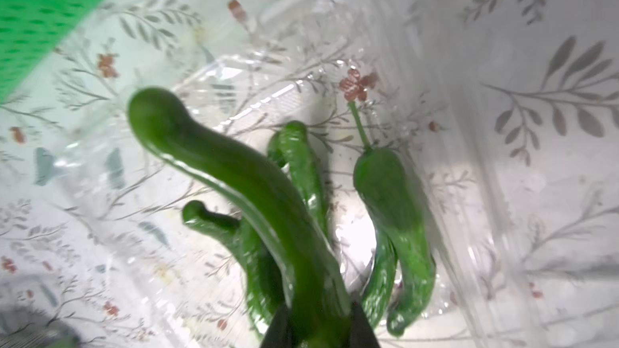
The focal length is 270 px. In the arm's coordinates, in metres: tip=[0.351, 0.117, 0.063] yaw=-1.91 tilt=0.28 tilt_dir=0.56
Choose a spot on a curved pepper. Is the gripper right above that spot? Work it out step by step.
Curved pepper: pixel (318, 345)
Spot straight below the gripper: (325, 318)
Offset right in the picture ≈ 0.001 m
Offset up in the picture ≈ 0.008 m (measured parallel to the ground, though from here the point appears below the landing spot)
Picture right, in the arm's axes = (cos(yaw), sin(yaw)) = (cos(-1.91), sin(-1.91)) = (-0.333, -0.943)
Picture up, in the arm's axes = (-sin(yaw), cos(yaw)) = (0.943, -0.333)
Move = offset right × picture right + offset up × picture up = 0.001 × (-0.333, -0.943) + 0.008 × (0.943, -0.333) = (0.007, -0.004) m
New position = tip + move = (0.351, 0.117) + (0.007, -0.004) = (0.358, 0.113) m
Distance to move = √(0.007² + (-0.004)²) = 0.008 m
Lined up (within 0.02 m)? 0.008 < 0.02, so yes
